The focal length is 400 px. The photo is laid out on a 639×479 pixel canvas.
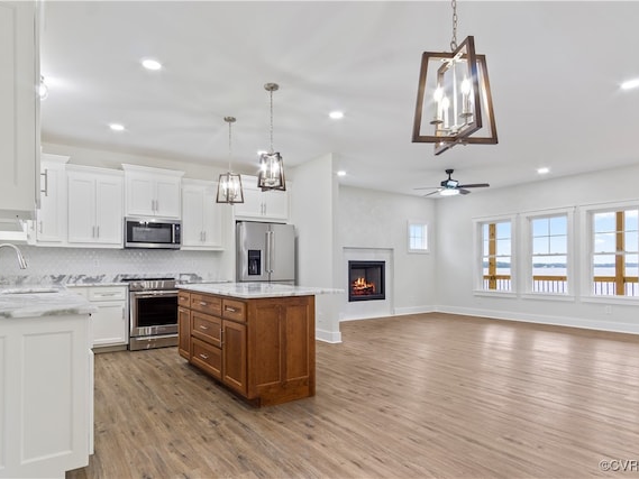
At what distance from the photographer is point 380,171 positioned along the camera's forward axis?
278 inches

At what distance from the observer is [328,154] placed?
5903 mm

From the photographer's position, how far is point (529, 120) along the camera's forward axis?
461 cm

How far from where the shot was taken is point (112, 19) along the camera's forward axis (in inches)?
103

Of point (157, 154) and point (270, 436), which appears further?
point (157, 154)

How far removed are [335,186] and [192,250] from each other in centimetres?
243

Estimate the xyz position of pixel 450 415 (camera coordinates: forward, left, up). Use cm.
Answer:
(303, -99, -133)

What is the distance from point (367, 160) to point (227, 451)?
4.89 m

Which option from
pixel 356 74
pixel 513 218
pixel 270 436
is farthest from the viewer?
pixel 513 218

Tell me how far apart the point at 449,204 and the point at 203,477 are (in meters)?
8.61

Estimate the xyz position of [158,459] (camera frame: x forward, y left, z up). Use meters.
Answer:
(2.31, 0.94, -1.29)

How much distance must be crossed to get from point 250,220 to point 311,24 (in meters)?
3.77

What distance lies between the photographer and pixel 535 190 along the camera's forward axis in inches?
315

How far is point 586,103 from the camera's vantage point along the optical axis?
411cm

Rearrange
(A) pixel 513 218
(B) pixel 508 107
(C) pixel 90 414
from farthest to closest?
(A) pixel 513 218, (B) pixel 508 107, (C) pixel 90 414

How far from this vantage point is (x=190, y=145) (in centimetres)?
545

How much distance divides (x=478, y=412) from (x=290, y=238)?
12.8 feet

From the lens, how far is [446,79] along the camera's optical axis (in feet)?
11.3

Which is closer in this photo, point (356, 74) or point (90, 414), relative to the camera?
point (90, 414)

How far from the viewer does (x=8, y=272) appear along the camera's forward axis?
489cm

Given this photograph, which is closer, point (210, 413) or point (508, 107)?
point (210, 413)

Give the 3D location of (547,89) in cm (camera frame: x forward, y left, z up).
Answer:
(374, -211, 139)

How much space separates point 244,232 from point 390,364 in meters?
2.81
